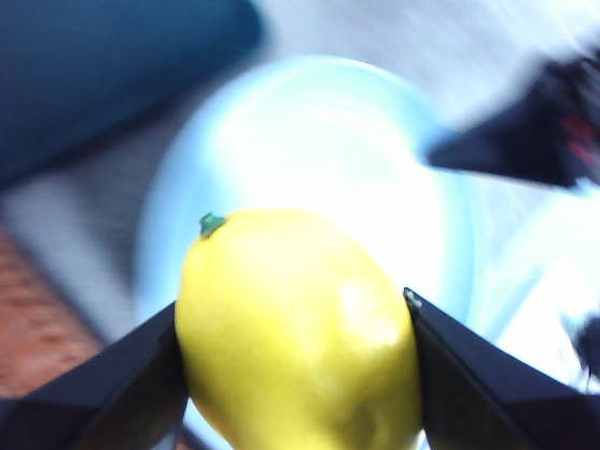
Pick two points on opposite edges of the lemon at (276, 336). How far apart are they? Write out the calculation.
Actual size: about 5.1 cm
Edge pixels: (178, 336), (414, 336)
Apparent size = 414 - 178 = 236 px
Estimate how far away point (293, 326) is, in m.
0.093
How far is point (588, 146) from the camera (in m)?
0.255
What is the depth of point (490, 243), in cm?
43.7
